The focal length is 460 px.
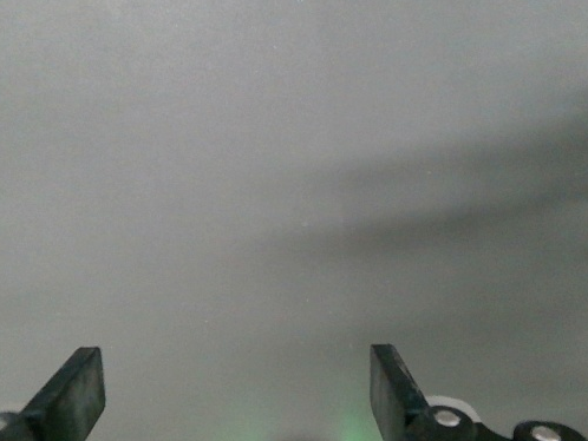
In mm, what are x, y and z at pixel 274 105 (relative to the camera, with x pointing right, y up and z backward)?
(-22, 129, -509)

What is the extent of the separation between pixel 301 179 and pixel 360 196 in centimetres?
7.3

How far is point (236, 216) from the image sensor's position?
550mm

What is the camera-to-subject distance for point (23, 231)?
0.544 meters

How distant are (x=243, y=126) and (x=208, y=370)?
0.332 meters

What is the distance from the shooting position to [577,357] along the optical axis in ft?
2.077

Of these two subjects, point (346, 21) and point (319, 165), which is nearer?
point (346, 21)

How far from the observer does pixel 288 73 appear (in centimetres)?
49.8

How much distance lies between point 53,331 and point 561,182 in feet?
2.173

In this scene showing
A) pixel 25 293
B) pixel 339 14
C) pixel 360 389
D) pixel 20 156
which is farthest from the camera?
pixel 360 389

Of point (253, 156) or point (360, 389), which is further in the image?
point (360, 389)

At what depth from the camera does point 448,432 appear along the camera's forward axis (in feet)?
0.339

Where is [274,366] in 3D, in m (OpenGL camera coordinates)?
(-0.027, -0.195, -0.621)

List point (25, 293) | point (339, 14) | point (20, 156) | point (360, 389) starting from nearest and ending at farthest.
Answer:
point (339, 14)
point (20, 156)
point (25, 293)
point (360, 389)

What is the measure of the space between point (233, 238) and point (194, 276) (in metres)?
0.072

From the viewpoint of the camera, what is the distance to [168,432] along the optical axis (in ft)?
2.132

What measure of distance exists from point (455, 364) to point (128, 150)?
0.503 m

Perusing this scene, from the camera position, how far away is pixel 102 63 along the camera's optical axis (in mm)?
485

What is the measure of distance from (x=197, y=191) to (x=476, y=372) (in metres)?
0.441

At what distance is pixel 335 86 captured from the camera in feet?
1.657

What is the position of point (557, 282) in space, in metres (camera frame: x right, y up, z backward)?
(0.331, -0.077, -0.596)

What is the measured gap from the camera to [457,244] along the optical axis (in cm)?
57.4

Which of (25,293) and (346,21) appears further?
(25,293)
